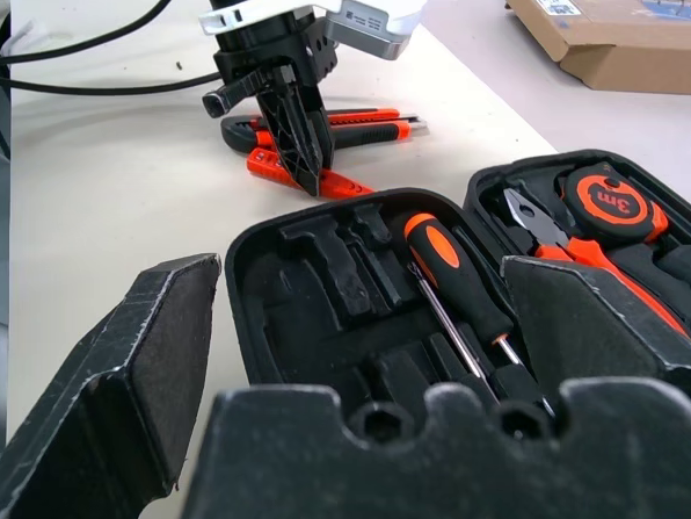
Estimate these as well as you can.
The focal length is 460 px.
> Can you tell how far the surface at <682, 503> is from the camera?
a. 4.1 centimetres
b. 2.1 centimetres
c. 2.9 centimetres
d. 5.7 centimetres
a
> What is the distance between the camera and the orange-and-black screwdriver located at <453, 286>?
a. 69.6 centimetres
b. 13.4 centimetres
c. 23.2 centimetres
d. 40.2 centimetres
c
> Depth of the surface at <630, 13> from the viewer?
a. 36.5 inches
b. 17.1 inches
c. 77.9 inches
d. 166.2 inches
b
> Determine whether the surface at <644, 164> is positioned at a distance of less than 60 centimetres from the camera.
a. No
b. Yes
b
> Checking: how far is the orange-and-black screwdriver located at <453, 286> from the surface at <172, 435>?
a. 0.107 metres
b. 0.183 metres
b
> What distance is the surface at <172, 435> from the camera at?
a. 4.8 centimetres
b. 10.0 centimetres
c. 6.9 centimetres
c
